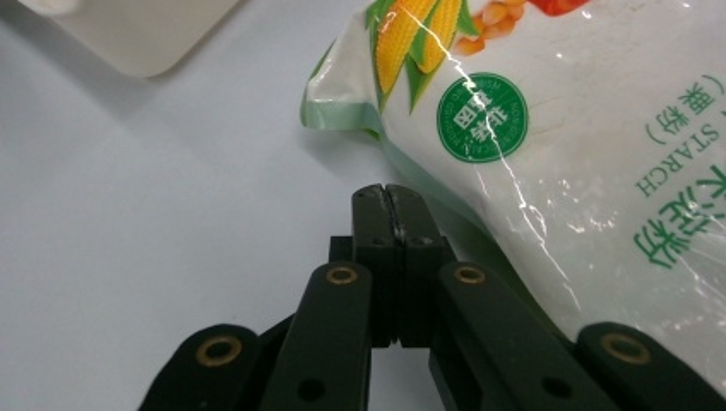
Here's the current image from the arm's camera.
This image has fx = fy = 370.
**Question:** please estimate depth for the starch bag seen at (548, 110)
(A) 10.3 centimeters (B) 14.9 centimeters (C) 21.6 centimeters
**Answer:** A

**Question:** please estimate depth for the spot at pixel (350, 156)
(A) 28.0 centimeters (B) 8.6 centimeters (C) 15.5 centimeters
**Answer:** C

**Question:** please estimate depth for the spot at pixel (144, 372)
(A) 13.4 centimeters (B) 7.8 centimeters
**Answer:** A

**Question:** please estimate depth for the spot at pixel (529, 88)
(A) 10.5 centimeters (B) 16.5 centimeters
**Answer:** A

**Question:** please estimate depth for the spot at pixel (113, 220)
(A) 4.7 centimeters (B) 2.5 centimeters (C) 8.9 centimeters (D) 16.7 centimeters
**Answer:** D

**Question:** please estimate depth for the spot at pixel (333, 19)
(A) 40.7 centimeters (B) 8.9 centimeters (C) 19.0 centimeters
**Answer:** C

